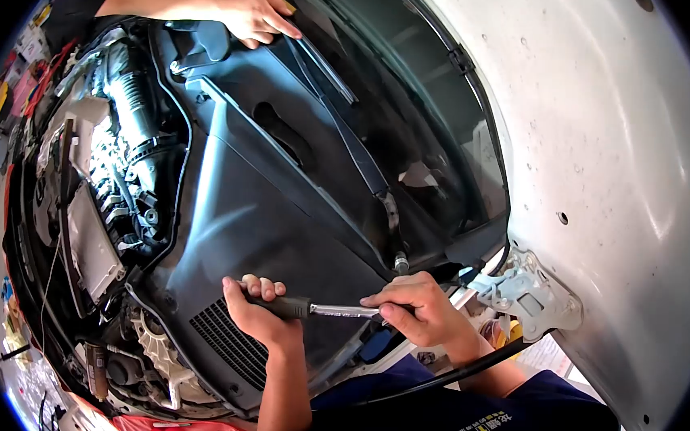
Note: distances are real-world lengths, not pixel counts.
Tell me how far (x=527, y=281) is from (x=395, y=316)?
20.8cm

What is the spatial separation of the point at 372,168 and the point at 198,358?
1.543 ft

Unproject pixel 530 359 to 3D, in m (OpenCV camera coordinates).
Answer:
(1.627, 1.232, 1.422)

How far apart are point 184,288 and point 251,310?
0.179 metres

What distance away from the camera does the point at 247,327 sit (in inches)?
10.32

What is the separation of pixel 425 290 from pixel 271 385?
0.246 metres

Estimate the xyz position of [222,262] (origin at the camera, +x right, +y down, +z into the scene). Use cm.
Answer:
(-18.8, 7.1, 34.3)

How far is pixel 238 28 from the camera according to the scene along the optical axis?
32.0 centimetres

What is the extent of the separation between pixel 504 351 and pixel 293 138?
0.444m

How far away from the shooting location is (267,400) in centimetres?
27.6

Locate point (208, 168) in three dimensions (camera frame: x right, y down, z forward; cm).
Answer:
(-22.4, -8.0, 36.0)

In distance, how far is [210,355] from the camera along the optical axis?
356mm

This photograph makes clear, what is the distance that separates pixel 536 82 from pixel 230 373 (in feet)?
1.944

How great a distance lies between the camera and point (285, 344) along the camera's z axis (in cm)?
27.2

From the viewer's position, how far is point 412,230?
45.3cm

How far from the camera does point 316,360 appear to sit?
1.350 feet

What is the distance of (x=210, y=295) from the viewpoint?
34.7 centimetres

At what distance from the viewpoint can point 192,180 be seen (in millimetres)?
360
